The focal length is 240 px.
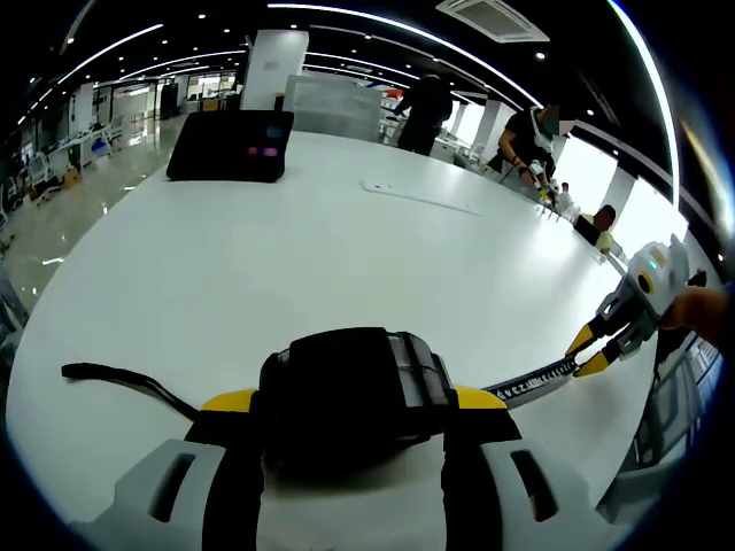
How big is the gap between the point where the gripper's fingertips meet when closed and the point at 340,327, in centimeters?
8.2

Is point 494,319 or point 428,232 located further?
point 428,232

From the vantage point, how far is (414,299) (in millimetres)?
239

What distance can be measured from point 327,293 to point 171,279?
0.15 metres

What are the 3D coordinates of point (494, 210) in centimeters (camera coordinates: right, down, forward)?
(38.6, -19.9, 61.0)

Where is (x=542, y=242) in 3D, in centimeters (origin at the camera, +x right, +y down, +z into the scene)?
(52.5, -10.5, 55.5)

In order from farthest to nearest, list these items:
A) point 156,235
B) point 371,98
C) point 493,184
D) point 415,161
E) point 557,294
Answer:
point 493,184
point 371,98
point 415,161
point 557,294
point 156,235

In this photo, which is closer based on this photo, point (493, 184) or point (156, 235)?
point (156, 235)

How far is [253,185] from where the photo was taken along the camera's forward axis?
359 mm

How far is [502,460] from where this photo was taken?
0.153 feet

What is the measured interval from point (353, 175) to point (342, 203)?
16.8 centimetres

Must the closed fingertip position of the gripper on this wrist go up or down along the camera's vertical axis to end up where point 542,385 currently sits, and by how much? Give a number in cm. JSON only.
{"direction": "down", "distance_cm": 4.5}

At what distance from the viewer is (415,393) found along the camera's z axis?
0.241 ft

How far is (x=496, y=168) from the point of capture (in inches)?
49.92

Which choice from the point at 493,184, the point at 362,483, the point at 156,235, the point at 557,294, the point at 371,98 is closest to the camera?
the point at 362,483

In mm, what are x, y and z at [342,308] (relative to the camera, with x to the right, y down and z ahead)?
(-16, 25, 209)

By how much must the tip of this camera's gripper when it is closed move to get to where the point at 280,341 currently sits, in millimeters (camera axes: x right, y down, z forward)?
(-63, -12, 55)

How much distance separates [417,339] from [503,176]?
1574 mm

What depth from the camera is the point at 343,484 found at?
0.10 meters

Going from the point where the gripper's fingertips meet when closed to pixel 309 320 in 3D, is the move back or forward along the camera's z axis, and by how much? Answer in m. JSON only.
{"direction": "forward", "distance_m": 0.075}

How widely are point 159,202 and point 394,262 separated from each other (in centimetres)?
36.9

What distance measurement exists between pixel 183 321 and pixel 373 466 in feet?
0.57

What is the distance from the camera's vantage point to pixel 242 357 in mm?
151

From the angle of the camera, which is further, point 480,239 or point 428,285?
point 480,239

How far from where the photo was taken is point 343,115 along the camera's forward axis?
95.5 cm

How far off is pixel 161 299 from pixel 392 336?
0.20m

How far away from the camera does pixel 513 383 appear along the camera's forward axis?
0.17m
